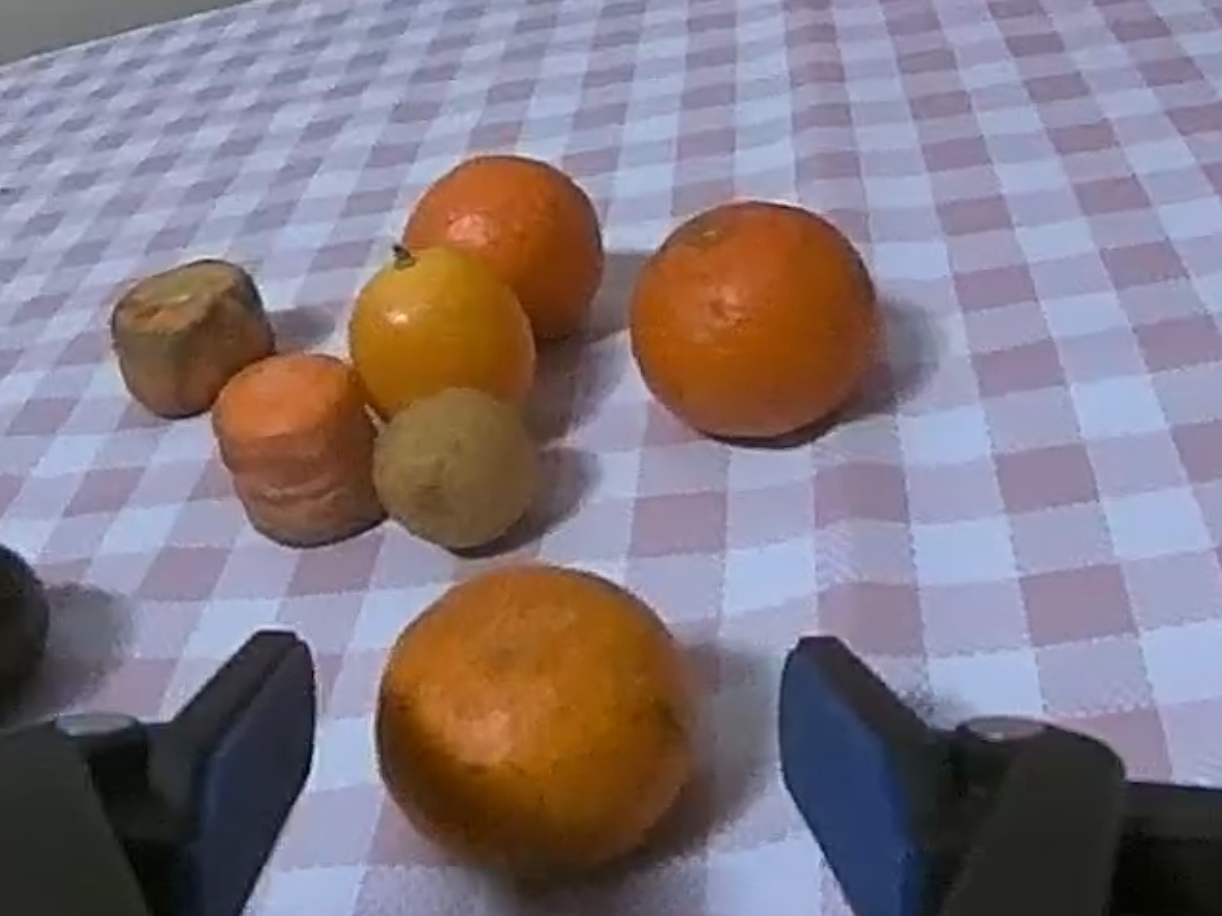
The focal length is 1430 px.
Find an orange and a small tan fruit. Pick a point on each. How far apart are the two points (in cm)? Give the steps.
Orange: pixel (532, 700), depth ~ 12.8 cm
Small tan fruit: pixel (458, 459), depth ~ 22.0 cm
Offset across the image ~ 1.8 cm
Depth offset = 22.0 - 12.8 = 9.2 cm
Straight-line distance = sqrt(offset across the image**2 + depth offset**2) = sqrt(1.8**2 + 9.2**2) = 9.4 cm
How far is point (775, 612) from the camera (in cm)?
20.1
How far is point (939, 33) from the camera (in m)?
0.373
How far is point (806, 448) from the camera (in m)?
0.233
